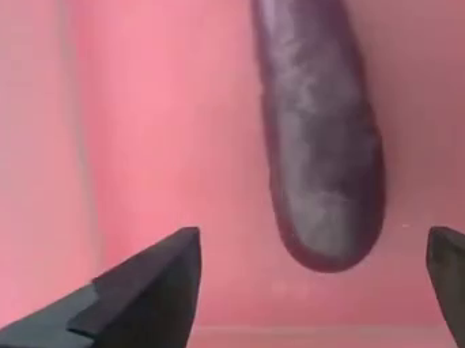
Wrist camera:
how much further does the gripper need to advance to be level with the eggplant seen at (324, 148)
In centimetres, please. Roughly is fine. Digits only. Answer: 5
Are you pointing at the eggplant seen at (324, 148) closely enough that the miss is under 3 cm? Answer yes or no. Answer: yes
